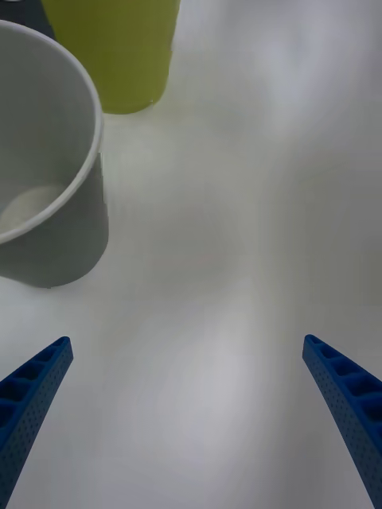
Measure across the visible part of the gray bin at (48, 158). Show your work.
Real span ~ 27.1 cm
Edges: (54, 41), (54, 286)
Apparent span = 286 - 41 = 245 px
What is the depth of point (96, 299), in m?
0.431
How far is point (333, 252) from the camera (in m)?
0.491
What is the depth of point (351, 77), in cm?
61.2
